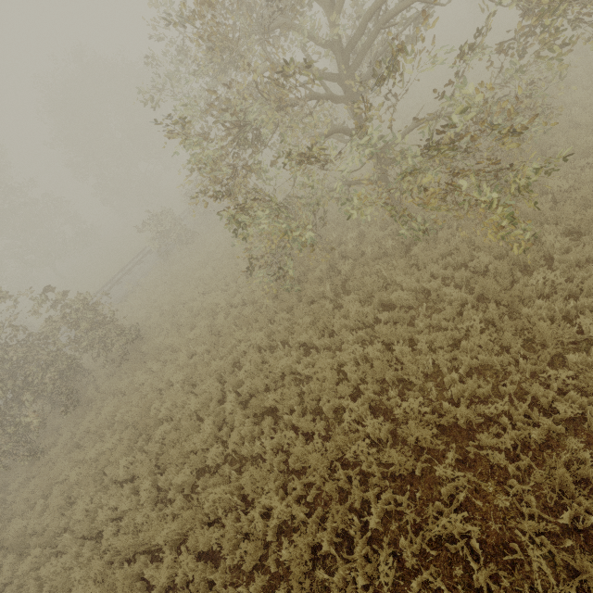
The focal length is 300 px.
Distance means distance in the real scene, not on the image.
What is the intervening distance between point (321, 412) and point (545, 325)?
16.6 feet

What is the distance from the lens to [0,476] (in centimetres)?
1208

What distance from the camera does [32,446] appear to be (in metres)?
12.4

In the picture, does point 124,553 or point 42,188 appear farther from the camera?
point 42,188

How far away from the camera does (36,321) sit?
26047mm

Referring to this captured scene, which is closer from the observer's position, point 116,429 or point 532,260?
point 532,260

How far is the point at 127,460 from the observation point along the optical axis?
8.94 metres

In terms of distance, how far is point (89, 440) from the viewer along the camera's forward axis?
11.2 metres

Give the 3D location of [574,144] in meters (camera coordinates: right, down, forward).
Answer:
(7.88, -4.33, 8.42)

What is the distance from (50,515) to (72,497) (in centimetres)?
75

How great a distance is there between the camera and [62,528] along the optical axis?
8938 millimetres

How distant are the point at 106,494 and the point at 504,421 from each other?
1049 cm

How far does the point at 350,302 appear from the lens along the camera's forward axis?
8594mm

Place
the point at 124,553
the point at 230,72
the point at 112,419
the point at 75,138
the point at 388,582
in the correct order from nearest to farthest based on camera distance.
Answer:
1. the point at 388,582
2. the point at 124,553
3. the point at 230,72
4. the point at 112,419
5. the point at 75,138

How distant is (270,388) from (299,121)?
6.93 meters

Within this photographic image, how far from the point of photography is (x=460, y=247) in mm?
8023

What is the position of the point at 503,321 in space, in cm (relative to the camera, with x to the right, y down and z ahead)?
(461, 55, 660)

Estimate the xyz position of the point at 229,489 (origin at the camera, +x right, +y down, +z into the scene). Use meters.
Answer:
(-1.57, 4.50, 6.91)

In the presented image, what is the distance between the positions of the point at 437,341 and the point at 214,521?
6652 mm

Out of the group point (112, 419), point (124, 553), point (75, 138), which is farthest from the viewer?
point (75, 138)
